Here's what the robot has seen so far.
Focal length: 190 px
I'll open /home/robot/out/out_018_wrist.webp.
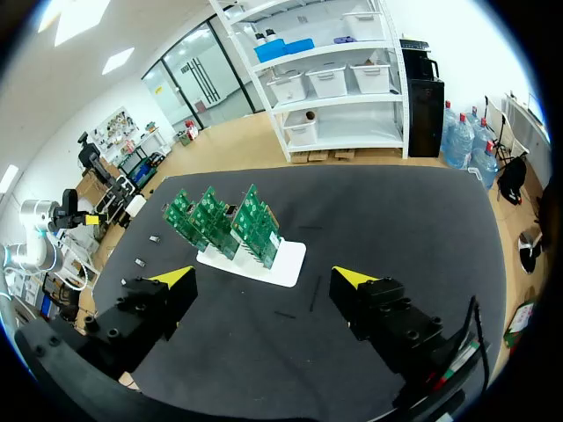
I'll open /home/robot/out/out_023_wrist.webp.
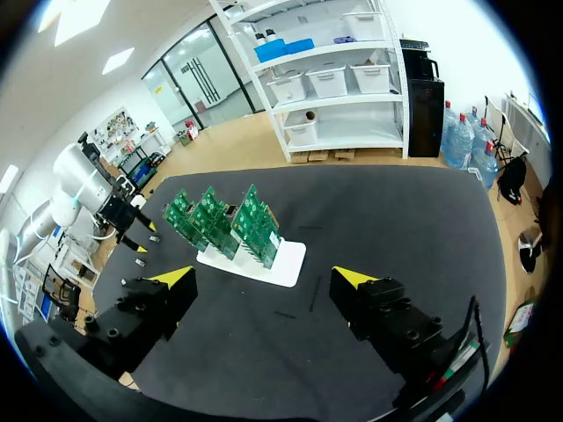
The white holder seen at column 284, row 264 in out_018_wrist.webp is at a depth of 29 centimeters.
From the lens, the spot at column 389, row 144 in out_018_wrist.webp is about 123 centimeters away.
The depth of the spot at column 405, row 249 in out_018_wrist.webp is 23 centimeters.
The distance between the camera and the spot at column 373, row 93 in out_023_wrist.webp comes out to 100 centimeters.
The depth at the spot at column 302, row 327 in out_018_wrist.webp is 22 centimeters.
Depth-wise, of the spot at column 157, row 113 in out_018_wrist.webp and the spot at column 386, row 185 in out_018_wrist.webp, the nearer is the spot at column 386, row 185 in out_018_wrist.webp.
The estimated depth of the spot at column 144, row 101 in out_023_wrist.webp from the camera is 333 centimeters.
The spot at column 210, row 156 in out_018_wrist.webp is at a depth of 269 centimeters.
